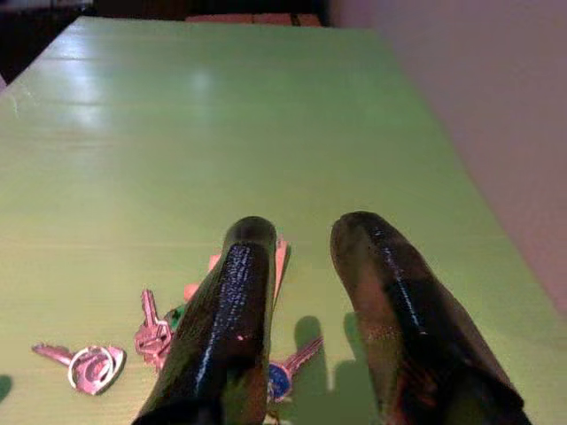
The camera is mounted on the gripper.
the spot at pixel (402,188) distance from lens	30.3 centimetres
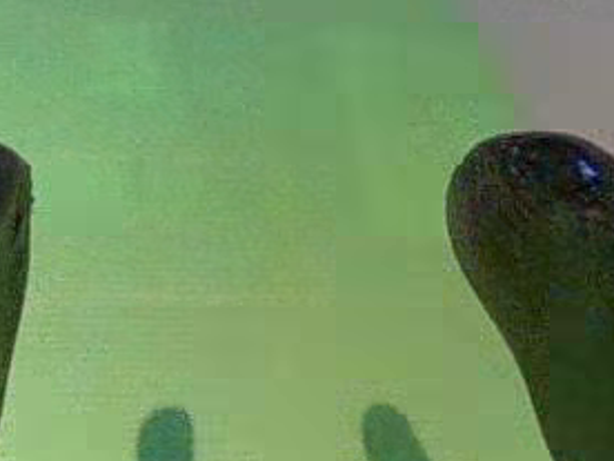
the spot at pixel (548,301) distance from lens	9.1 centimetres
